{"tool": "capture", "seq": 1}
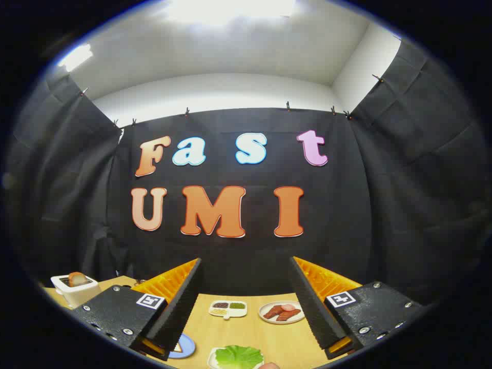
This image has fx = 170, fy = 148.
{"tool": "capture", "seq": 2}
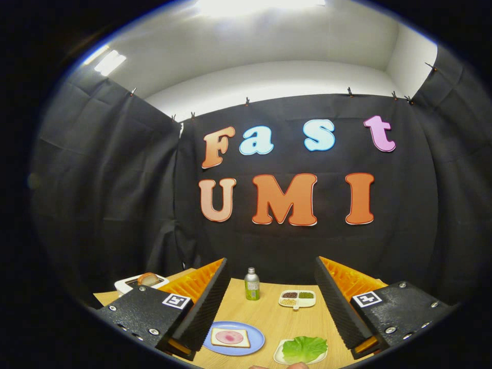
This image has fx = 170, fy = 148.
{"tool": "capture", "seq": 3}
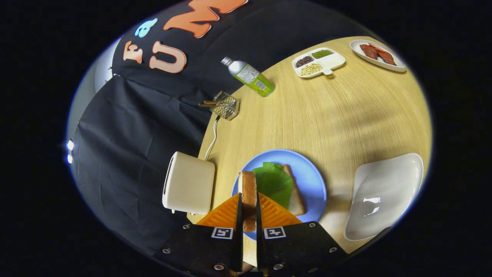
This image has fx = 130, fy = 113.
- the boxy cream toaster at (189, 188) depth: 32.5 centimeters
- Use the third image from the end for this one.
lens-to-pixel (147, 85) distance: 173.1 centimeters
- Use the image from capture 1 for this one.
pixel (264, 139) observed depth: 109.7 centimeters
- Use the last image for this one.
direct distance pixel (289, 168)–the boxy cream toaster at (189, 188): 29.5 centimeters
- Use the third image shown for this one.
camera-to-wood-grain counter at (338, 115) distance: 18.2 centimeters
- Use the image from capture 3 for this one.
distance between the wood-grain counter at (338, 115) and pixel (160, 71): 106.2 centimeters
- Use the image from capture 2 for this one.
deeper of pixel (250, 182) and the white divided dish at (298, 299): pixel (250, 182)
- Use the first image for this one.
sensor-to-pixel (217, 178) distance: 98.0 centimeters
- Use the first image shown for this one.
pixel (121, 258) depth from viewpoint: 87.9 centimeters
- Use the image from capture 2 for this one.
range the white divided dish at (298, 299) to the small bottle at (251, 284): 21.8 centimeters
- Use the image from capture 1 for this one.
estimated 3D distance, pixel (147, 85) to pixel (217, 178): 218.3 centimeters
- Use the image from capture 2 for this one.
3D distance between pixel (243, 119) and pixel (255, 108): 13.6 centimeters
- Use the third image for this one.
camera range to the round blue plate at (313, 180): 16.3 centimeters
